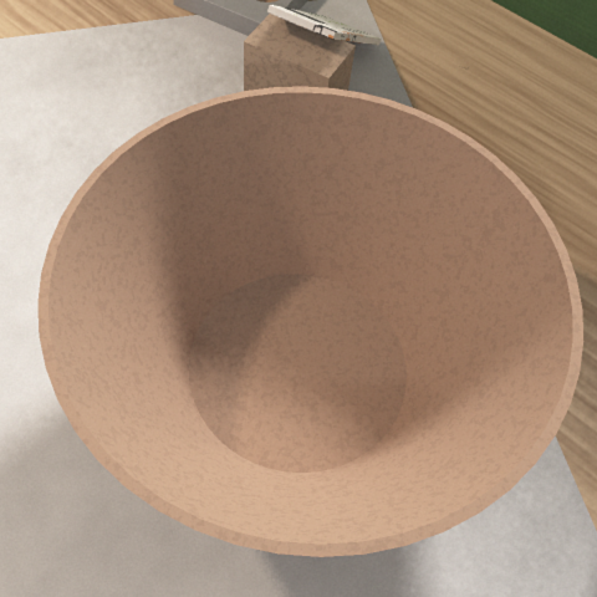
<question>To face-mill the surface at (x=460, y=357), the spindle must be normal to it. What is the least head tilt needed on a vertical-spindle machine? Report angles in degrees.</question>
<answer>60</answer>
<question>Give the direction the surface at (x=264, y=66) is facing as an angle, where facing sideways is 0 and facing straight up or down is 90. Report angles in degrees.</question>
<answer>0</answer>
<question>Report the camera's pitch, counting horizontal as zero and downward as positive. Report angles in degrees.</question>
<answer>59</answer>
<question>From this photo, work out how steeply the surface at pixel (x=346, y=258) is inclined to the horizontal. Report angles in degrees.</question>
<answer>60</answer>
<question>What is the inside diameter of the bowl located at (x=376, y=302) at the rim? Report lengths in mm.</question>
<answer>212</answer>
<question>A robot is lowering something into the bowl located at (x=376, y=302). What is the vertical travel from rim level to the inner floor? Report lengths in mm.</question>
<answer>85</answer>
